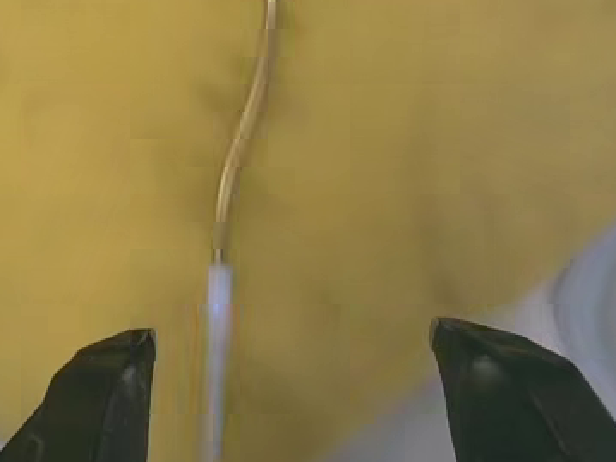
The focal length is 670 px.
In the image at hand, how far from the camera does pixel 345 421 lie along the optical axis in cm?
14.5

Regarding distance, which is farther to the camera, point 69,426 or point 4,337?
point 4,337

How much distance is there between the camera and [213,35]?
13.1 cm

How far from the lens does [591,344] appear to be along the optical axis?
16.1 centimetres

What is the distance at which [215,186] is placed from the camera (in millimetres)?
134

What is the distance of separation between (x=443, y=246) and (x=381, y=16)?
0.160 feet

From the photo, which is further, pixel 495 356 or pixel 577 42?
pixel 577 42

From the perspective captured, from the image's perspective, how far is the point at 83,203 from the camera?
130mm

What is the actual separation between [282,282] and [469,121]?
0.168 ft

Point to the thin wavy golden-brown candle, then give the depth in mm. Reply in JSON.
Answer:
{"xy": [242, 138], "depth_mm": 134}

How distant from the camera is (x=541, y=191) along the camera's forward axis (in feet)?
0.489

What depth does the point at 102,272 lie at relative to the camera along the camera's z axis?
13.2 cm

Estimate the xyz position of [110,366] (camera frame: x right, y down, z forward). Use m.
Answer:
(-0.024, 0.017, 0.079)

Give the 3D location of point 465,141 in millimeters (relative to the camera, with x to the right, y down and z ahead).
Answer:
(32, -18, 144)

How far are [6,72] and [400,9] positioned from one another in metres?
0.079

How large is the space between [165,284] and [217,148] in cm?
2.9

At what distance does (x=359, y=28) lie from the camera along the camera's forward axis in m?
0.137
